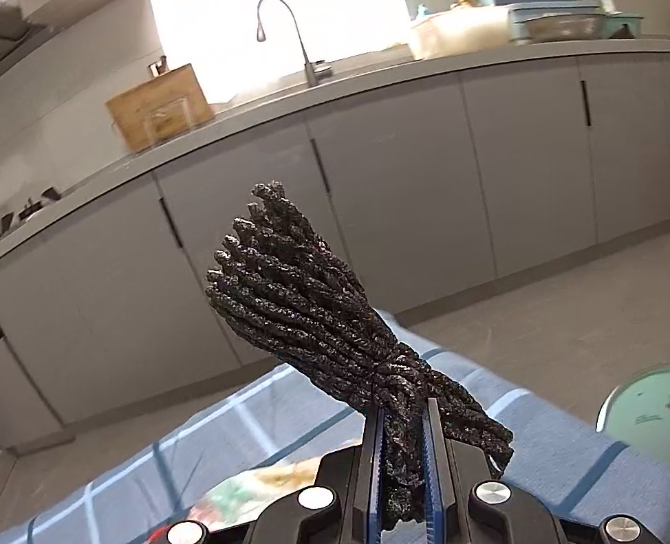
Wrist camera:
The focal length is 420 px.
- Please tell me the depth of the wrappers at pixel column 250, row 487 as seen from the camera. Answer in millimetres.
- 232 mm
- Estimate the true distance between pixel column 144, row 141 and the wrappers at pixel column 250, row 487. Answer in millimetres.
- 1481 mm
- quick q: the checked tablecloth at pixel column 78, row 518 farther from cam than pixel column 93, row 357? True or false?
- False
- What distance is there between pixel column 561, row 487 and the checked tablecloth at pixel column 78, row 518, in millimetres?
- 455 mm
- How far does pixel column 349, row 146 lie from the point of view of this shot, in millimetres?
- 1080 mm
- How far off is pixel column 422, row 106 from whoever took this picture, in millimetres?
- 1053 mm
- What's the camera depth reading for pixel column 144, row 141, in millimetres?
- 1409 mm
